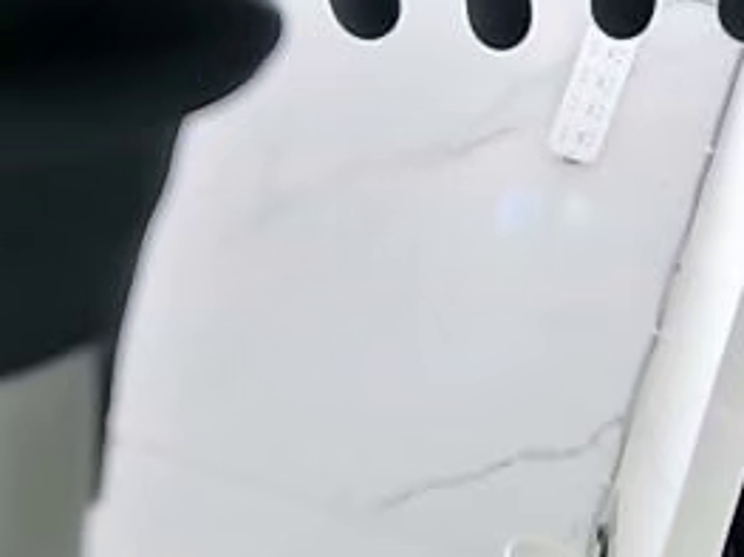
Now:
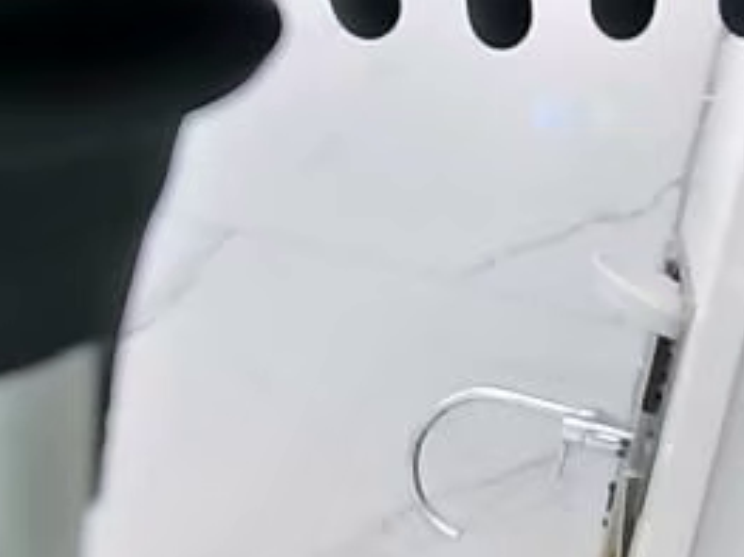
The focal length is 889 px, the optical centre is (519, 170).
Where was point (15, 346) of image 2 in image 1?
on the gripper
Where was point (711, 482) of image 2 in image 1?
out of view
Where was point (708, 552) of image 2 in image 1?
out of view
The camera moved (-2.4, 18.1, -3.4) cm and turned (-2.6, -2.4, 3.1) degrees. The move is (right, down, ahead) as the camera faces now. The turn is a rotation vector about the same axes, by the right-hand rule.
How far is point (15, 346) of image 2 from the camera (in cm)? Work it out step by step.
In image 1: it moves with the camera, so can't triangulate
Depth by eye ≈ 6.5 cm
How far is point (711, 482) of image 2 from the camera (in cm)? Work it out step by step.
In image 1: out of view, so can't triangulate
Depth by eye ≈ 62.1 cm
